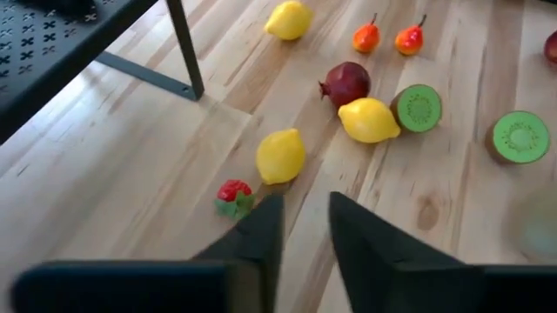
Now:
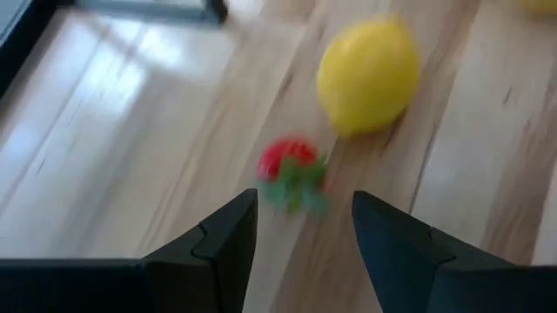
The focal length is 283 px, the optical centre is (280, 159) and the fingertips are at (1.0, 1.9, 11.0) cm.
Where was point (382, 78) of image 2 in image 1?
[288, 160]
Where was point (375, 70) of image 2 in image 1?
[285, 156]
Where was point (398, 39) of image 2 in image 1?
[296, 143]
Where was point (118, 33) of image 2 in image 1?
[108, 84]
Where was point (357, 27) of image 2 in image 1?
[279, 132]
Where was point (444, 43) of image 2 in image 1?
[319, 145]
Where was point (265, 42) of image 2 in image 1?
[225, 118]
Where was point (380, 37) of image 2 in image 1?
[288, 141]
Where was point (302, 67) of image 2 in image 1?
[247, 139]
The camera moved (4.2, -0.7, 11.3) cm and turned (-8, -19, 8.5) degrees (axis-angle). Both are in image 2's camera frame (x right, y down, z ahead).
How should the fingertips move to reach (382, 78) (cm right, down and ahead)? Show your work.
In image 1: (288, 160)
Lens distortion: small
With the camera's turn undone = (288, 160) rotated by (8, 19, -8.5) degrees = (384, 110)
Shift in y = 110 - 78 = 32 px
Pixels from centre = 110 - 159 = -49 px
Depth = (focal length · move down - pixels from centre · move ahead) / shift = (283 · (-0.7) - (-49) · 11.3) / 32 = (-198.1 - (-553.7)) / 32 = 355.6 / 32 = 11.1 cm
Right of the camera = (x - centre x) · depth / focal length = (382 - 280) · 11.1 / 283 = 4.0 cm
Down from the camera = (y - centre y) · depth / focal length = (78 - 159) · 11.1 / 283 = -3.2 cm
Offset = (right, down, depth) - fingertips = (4.0, -3.2, 11.1) - (1.0, 1.9, 11.0) = (3.0, -5.1, 0.1) cm
Between the fingers? no
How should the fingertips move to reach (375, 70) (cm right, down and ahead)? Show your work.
In image 1: (285, 156)
Lens distortion: small
With the camera's turn undone = (285, 156) rotated by (8, 19, -8.5) degrees = (380, 106)
Shift in y = 106 - 70 = 36 px
Pixels from centre = 106 - 159 = -53 px
Depth = (focal length · move down - pixels from centre · move ahead) / shift = (283 · (-0.7) - (-53) · 11.3) / 36 = (-198.1 - (-598.9)) / 36 = 400.8 / 36 = 11.1 cm
Right of the camera = (x - centre x) · depth / focal length = (375 - 280) · 11.1 / 283 = 3.7 cm
Down from the camera = (y - centre y) · depth / focal length = (70 - 159) · 11.1 / 283 = -3.5 cm
Offset = (right, down, depth) - fingertips = (3.7, -3.5, 11.1) - (1.0, 1.9, 11.0) = (2.7, -5.4, 0.1) cm
Between the fingers? no
